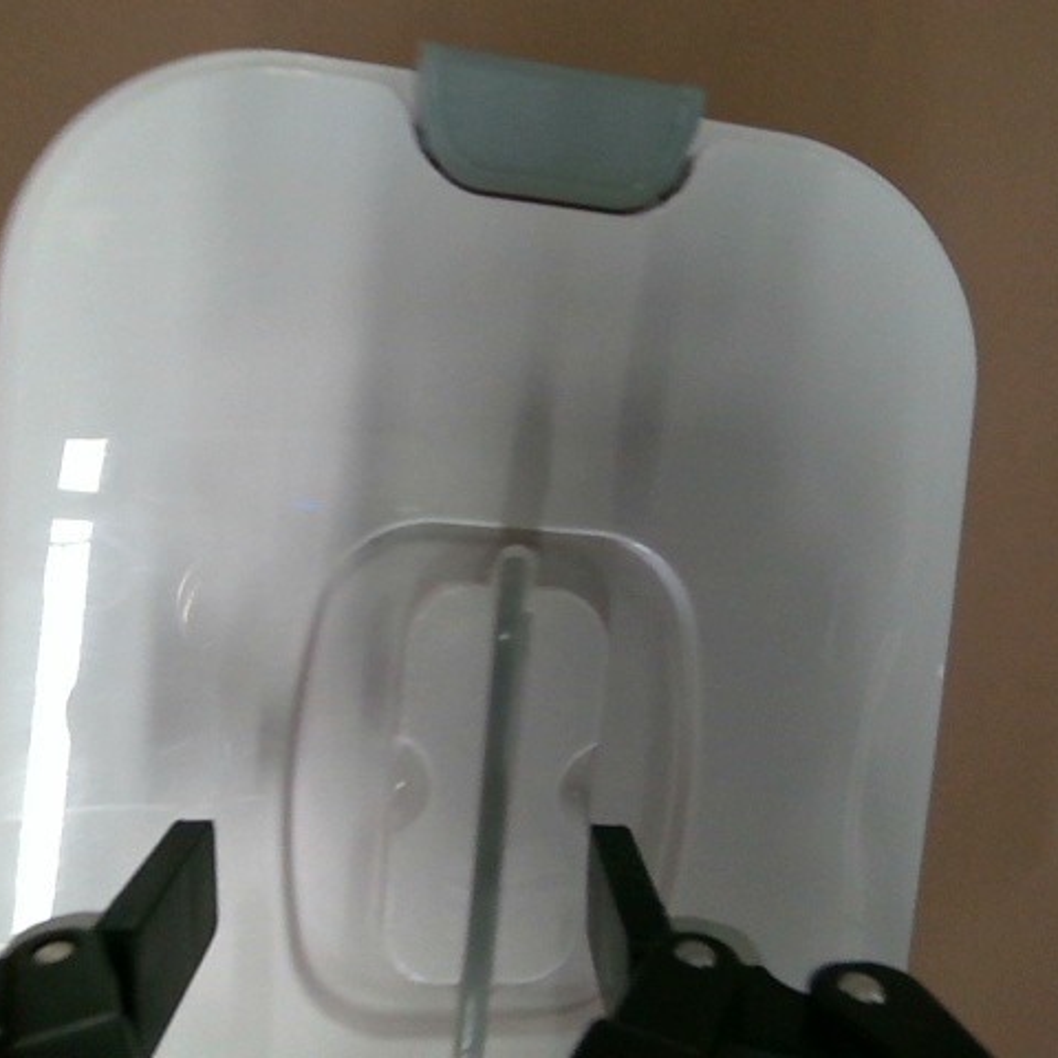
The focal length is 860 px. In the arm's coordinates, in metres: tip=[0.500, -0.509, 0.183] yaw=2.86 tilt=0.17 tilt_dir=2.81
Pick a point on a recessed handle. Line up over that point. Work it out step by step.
Recessed handle: at (501, 748)
Where the gripper would land: (386, 786)
Offset right in the image ≈ 0.028 m
Offset up in the image ≈ 0.007 m
Image right, in the arm's axes = (cos(yaw), sin(yaw)) = (cos(2.86), sin(2.86)) = (-0.961, 0.278)
Image up, in the arm's axes = (-sin(yaw), cos(yaw)) = (-0.278, -0.961)
Move = offset right × image right + offset up × image up = 0.028 × (-0.961, 0.278) + 0.007 × (-0.278, -0.961) = (-0.029, 0.001) m
Goal = tip + move = (0.500, -0.509) + (-0.029, 0.001) = (0.471, -0.508) m
Distance to move = √((-0.029)² + 0.001²) = 0.029 m
Lined up already (within 0.02 m)? 0.029 ≥ 0.02, so no
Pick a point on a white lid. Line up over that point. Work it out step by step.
White lid: at (252, 400)
Where the gripper would land: (386, 786)
Offset right in the image ≈ -0.027 m
Offset up in the image ≈ 0.091 m
Image right, in the arm's axes = (cos(yaw), sin(yaw)) = (cos(2.86), sin(2.86)) = (-0.961, 0.278)
Image up, in the arm's axes = (-sin(yaw), cos(yaw)) = (-0.278, -0.961)
Move = offset right × image right + offset up × image up = -0.027 × (-0.961, 0.278) + 0.091 × (-0.278, -0.961) = (0.001, -0.095) m
Goal = tip + move = (0.500, -0.509) + (0.001, -0.095) = (0.501, -0.604) m
Distance to move = √(0.001² + (-0.095)²) = 0.095 m
Lined up already (within 0.02 m)? 0.095 ≥ 0.02, so no
